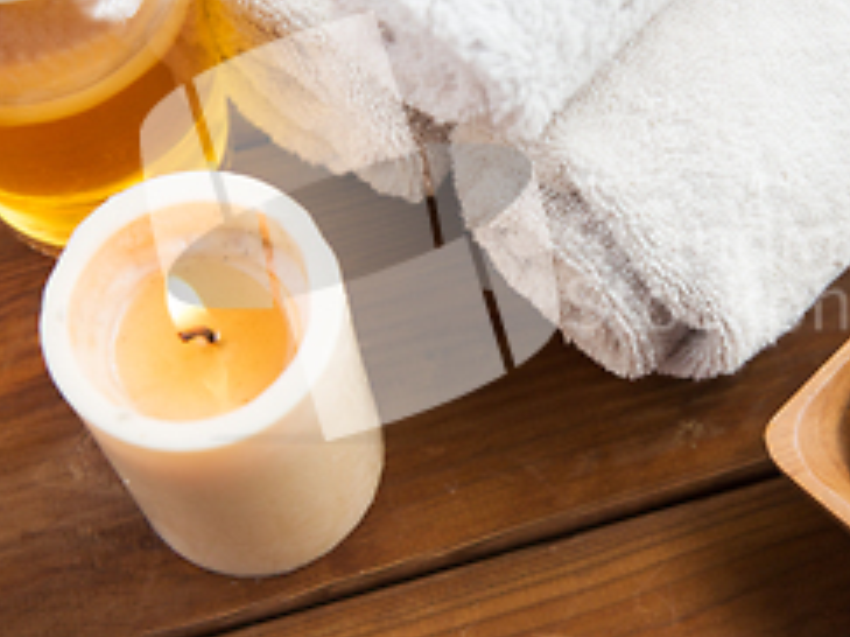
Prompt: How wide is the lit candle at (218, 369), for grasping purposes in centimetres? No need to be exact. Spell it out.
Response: Six centimetres

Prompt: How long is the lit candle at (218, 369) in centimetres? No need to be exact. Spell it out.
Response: Eight centimetres

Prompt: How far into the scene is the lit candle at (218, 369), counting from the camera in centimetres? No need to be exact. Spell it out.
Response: Thirty-five centimetres

